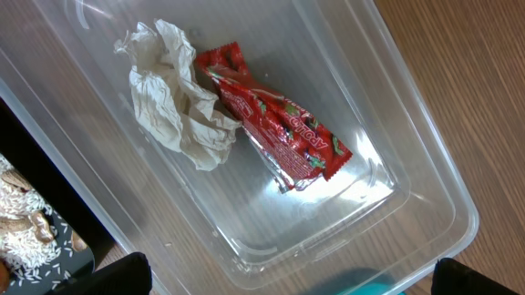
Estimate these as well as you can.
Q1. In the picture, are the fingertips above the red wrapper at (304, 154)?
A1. no

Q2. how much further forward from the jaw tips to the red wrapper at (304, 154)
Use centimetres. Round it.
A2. 13 centimetres

